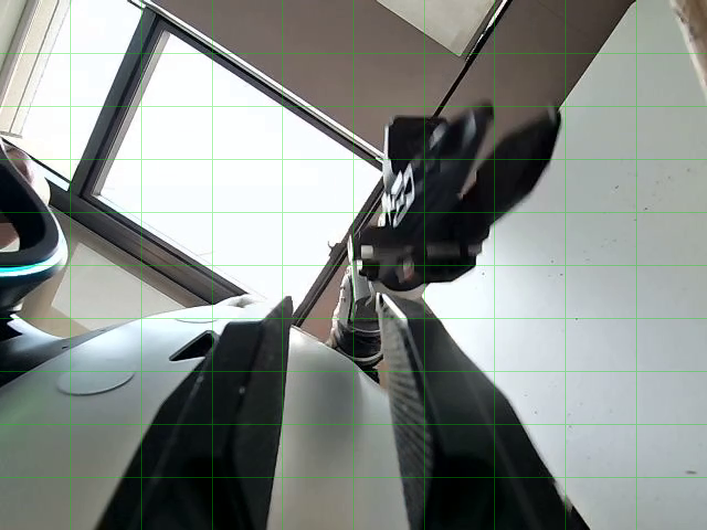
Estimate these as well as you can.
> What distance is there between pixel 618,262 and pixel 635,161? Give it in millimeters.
160 mm.
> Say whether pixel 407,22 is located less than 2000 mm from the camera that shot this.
Yes.
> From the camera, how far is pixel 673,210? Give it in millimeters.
316 mm.
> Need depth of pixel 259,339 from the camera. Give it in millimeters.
74 mm.
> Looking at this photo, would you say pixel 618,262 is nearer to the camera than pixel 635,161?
Yes.
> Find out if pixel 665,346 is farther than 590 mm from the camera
No.
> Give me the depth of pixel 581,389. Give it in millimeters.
301 mm.
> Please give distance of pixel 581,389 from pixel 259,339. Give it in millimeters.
333 mm.
